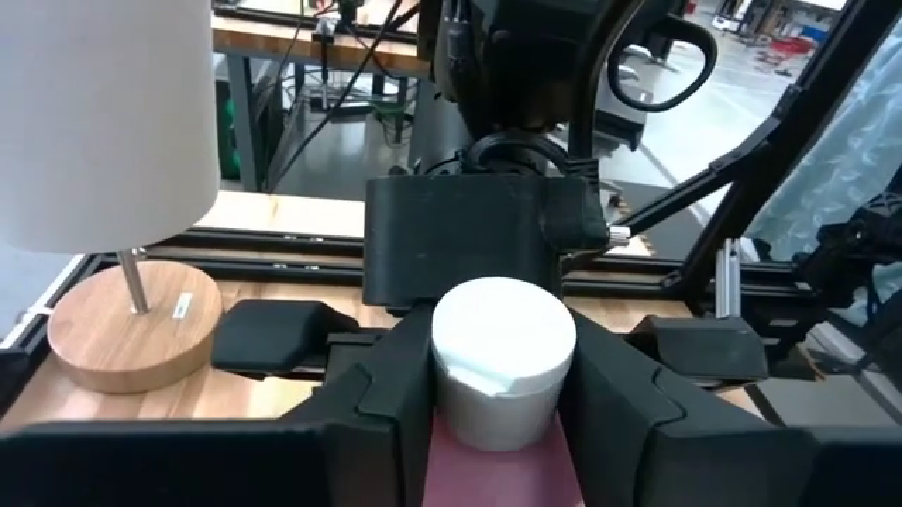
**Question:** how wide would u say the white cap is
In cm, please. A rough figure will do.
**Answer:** ~3 cm

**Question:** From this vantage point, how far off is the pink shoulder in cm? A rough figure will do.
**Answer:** ~9 cm

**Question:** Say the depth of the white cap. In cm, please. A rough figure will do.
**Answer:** ~8 cm

